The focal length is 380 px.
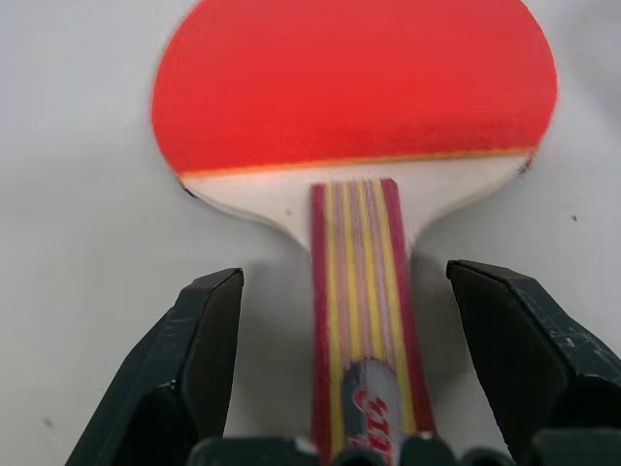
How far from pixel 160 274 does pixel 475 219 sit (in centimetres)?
9.7

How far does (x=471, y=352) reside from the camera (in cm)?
9.5

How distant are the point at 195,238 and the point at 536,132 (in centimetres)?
11.1

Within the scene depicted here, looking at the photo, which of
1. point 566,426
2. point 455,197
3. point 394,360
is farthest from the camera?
point 455,197

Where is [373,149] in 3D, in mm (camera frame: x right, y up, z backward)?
(19, 27, -118)

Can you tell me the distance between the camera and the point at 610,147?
0.406 ft

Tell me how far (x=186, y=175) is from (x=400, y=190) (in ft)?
0.222

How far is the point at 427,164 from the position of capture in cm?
11.5

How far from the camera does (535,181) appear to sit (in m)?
0.120

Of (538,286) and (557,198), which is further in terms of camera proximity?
(557,198)

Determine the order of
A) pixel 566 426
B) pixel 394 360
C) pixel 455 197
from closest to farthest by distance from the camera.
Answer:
pixel 566 426 → pixel 394 360 → pixel 455 197

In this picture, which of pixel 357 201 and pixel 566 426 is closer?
pixel 566 426

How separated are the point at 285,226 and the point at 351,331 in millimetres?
36

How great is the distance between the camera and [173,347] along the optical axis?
2.53 inches

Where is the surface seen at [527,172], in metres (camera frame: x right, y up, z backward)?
(0.070, 0.020, -0.121)

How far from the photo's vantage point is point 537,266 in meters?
0.106

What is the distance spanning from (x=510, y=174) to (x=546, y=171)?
17 millimetres

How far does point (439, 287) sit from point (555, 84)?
0.078m

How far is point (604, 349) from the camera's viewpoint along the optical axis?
0.062 m

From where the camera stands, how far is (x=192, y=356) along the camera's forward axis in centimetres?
6.3

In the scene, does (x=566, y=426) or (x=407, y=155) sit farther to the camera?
(x=407, y=155)

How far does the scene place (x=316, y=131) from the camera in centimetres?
12.3

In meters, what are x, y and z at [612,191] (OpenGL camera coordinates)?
(0.094, 0.013, -0.117)
